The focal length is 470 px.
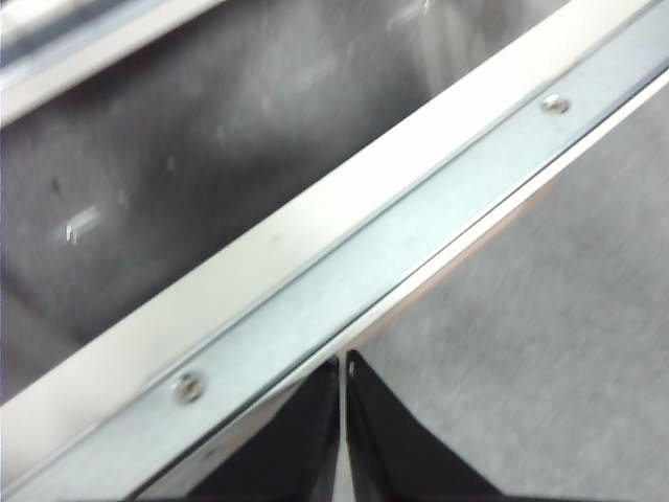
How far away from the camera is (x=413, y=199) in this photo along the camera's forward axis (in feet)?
0.39

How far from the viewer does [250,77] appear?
0.22 meters

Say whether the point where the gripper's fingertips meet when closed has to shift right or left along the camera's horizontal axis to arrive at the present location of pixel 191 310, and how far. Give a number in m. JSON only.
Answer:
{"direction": "left", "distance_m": 0.037}

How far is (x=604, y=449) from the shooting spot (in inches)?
7.73

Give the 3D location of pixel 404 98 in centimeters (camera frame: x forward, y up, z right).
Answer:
(22.7, 7.3, 2.9)

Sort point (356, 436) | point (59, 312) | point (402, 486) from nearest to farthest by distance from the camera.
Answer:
point (402, 486)
point (356, 436)
point (59, 312)

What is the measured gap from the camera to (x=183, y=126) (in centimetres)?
21.3

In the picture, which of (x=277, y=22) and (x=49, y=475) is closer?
(x=49, y=475)

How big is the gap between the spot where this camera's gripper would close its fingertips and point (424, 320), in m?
0.09

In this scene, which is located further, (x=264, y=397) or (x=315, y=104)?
(x=315, y=104)

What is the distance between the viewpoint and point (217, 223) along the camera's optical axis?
20.4 centimetres

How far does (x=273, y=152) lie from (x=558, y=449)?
17.4cm

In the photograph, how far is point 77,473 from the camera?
0.10 meters

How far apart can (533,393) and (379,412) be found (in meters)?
0.14

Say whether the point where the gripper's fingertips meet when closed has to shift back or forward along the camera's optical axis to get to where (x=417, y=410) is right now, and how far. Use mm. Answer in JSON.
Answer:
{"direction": "forward", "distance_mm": 70}

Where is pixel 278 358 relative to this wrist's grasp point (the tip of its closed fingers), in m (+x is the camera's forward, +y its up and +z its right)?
(-0.018, 0.006, -0.015)

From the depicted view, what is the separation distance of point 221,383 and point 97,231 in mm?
126

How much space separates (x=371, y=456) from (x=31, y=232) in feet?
0.60

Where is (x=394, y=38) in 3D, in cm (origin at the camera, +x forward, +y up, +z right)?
(23.5, 10.5, 2.6)

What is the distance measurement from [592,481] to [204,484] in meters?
0.18

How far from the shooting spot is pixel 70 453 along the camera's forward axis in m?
0.10

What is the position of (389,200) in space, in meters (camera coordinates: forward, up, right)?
(0.121, 0.013, 0.012)

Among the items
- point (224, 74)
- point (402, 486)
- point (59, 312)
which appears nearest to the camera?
point (402, 486)

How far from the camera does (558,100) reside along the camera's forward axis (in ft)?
0.41

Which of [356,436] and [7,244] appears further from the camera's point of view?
[7,244]

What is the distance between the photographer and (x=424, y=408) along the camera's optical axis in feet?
0.64

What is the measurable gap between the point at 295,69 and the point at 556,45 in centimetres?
12.5
